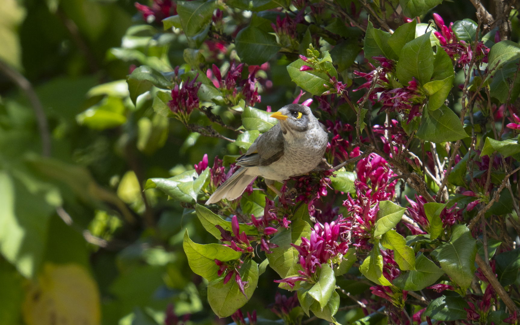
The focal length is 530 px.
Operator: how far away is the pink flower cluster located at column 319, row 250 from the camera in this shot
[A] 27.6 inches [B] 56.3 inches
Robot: [A] 27.6 inches
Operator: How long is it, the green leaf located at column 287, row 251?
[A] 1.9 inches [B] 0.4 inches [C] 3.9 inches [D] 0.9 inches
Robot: [C] 3.9 inches
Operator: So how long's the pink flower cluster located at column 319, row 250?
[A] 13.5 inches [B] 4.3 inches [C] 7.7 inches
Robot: [B] 4.3 inches
